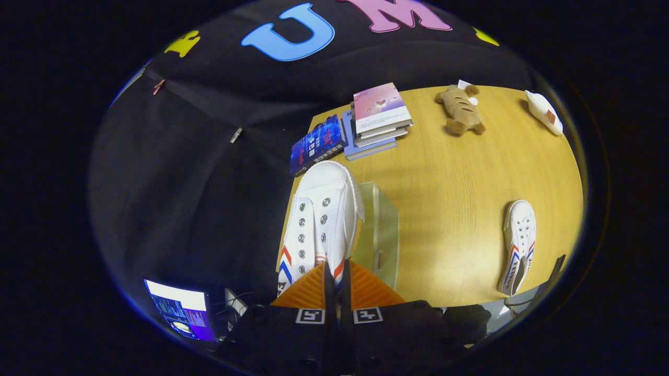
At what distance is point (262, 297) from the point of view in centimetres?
76.5

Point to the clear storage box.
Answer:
[380,229]

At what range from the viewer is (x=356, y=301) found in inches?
3.18

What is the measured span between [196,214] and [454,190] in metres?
1.050

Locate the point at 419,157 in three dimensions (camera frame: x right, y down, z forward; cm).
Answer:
(22.1, -11.5, 42.2)

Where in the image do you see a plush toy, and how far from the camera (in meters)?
[461, 110], 0.322 meters

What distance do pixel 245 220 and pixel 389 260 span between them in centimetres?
85.0

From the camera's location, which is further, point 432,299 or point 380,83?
point 380,83

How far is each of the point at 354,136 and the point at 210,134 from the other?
870mm

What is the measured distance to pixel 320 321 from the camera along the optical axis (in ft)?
0.185

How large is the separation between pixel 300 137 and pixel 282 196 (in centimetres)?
47.0

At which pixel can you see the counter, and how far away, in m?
[454,172], 0.354 m

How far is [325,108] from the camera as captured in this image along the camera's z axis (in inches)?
31.91

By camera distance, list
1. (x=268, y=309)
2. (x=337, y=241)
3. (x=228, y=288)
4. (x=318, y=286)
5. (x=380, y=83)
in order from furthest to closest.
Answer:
(x=228, y=288) → (x=380, y=83) → (x=337, y=241) → (x=318, y=286) → (x=268, y=309)

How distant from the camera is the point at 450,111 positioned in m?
0.356

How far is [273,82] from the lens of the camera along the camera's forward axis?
0.619m

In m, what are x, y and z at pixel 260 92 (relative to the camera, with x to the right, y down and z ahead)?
(-0.417, -0.623, 0.681)

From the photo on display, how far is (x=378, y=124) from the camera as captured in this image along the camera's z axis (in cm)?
41.9

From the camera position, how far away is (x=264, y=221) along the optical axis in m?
0.964

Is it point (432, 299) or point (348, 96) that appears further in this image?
point (348, 96)
